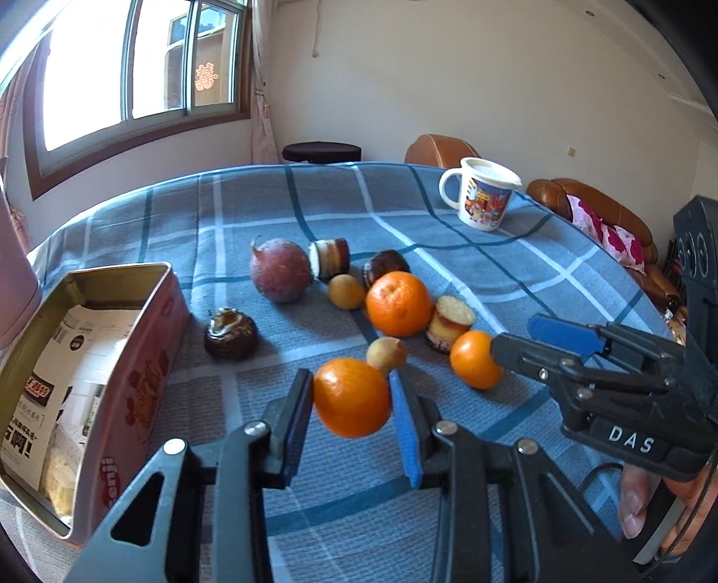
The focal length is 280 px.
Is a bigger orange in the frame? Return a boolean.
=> True
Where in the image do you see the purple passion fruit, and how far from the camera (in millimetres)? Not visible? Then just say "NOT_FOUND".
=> (279, 269), 192 millimeters
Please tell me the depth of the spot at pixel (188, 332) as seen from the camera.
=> Approx. 185 millimeters
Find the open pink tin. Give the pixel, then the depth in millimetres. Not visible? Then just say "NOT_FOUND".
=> (117, 269), 165 millimeters
